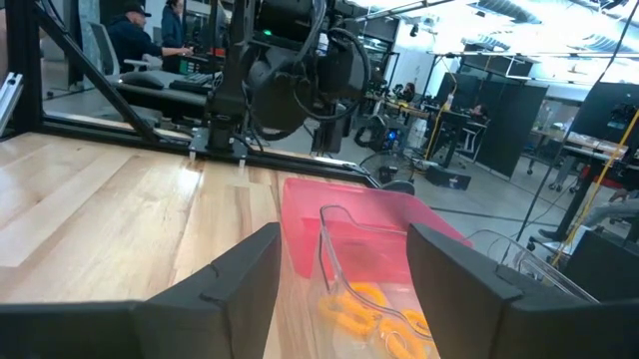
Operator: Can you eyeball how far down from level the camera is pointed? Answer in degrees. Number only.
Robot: 19
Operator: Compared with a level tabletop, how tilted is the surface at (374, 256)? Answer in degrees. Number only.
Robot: 89
